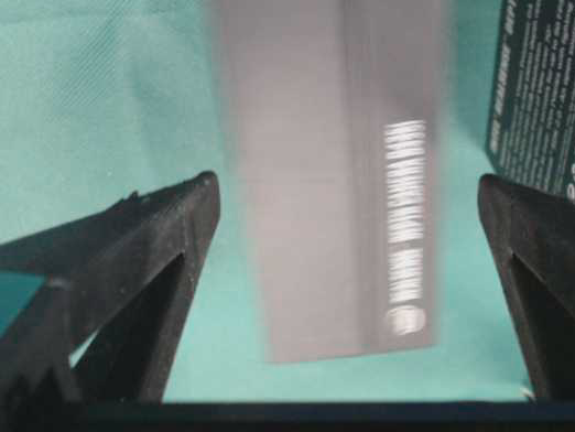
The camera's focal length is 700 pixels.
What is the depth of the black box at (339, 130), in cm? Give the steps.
Physical size ≈ 5.0 cm
Edge pixels: (229, 133), (438, 129)
Apparent size = √((438 − 229)² + (133 − 129)²) = 209 px
Distance = focal length × physical size ÷ apparent size = 700 × 5.0 ÷ 209 = 16.7 cm
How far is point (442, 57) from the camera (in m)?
0.161
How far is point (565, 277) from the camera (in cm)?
10.9
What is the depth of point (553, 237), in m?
0.114
